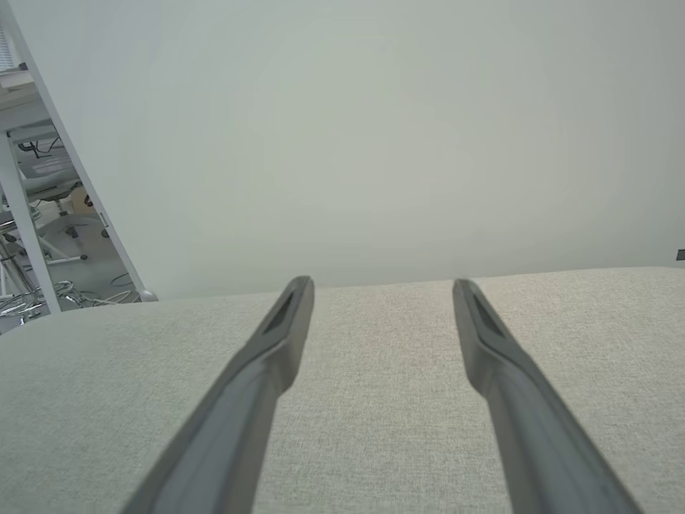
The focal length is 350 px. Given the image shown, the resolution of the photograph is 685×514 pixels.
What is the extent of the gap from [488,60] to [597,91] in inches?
6.37

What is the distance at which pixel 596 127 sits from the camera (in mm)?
483

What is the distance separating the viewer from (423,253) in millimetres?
657

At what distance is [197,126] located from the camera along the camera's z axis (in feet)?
2.205

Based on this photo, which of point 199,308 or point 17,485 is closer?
point 17,485

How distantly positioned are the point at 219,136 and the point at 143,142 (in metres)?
0.177

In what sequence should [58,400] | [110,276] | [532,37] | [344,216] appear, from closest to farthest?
[58,400] → [532,37] → [344,216] → [110,276]

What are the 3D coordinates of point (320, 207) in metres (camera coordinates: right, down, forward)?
(-0.043, -0.095, 0.677)

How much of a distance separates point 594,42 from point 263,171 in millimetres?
561

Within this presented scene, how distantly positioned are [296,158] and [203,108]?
0.191 m

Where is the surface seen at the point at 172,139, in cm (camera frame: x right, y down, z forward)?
(-33.0, -22.9, 70.0)

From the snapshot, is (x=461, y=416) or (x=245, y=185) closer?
(x=461, y=416)

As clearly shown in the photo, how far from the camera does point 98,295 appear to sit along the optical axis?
1.702m

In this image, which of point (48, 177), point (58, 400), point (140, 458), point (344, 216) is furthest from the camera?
point (48, 177)

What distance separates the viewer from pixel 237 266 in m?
0.804

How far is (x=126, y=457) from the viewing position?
28.9 centimetres

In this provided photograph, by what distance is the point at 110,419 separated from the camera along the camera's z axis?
13.09 inches

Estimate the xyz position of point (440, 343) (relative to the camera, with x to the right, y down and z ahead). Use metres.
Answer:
(0.095, 0.084, 0.335)

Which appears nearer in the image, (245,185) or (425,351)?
(425,351)

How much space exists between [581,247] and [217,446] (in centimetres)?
66.6

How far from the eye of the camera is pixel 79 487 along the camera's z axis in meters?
0.272

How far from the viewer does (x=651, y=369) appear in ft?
0.847

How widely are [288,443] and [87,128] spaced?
0.795 meters
